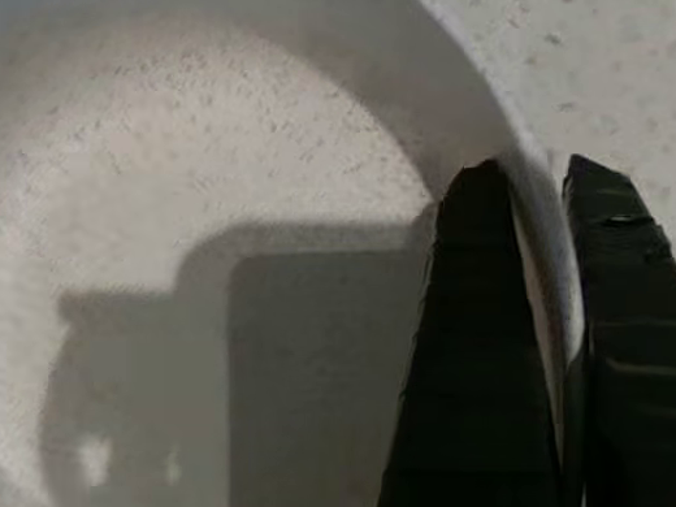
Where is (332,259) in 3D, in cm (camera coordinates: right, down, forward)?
(-0.1, 0.1, 16.1)

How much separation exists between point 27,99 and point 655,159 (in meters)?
0.12

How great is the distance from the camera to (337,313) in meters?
0.16

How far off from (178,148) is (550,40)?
7.9 centimetres

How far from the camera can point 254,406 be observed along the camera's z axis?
162mm

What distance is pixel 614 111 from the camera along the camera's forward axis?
171 mm

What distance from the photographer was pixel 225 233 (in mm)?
165

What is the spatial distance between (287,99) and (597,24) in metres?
0.07

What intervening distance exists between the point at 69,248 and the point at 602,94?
111 millimetres

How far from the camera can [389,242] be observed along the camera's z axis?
0.16 m

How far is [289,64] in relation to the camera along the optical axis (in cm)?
15.9

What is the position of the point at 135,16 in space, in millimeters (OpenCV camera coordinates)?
(-35, -42, 155)

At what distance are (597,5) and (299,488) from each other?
117 mm

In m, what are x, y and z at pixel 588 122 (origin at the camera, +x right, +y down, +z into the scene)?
(0.052, -0.027, 0.171)

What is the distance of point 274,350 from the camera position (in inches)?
6.39

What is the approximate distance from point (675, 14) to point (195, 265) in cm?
11.3

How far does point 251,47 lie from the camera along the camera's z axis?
158 mm

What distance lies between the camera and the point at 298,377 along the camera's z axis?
0.529 feet
